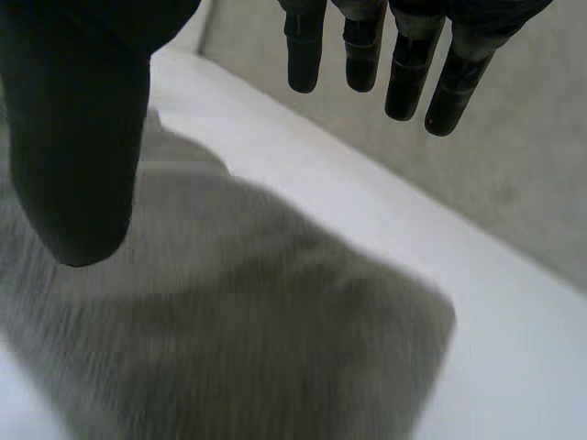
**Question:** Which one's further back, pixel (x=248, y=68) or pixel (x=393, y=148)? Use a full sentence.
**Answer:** In terms of distance to the camera, between pixel (x=248, y=68) and pixel (x=393, y=148) the larger belongs to pixel (x=248, y=68).

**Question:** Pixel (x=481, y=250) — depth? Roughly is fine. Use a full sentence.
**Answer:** The distance between the camera and pixel (x=481, y=250) comes out to 516 mm.

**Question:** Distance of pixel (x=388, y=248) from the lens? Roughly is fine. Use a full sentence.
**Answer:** Measured from the camera, pixel (x=388, y=248) is 379 mm away.

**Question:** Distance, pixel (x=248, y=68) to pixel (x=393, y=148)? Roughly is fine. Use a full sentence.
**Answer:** The vector from pixel (x=248, y=68) to pixel (x=393, y=148) has a length of 403 mm.

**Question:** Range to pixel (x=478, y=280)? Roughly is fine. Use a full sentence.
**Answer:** The z-distance from the camera to pixel (x=478, y=280) is 411 mm.

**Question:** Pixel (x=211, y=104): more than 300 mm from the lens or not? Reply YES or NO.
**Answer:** YES

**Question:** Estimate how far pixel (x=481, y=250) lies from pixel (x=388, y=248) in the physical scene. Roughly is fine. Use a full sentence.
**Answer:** The distance separating pixel (x=388, y=248) and pixel (x=481, y=250) is roughly 220 mm.

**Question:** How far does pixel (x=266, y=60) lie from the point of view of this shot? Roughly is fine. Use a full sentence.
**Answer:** By my estimate, pixel (x=266, y=60) is 813 mm from the camera.

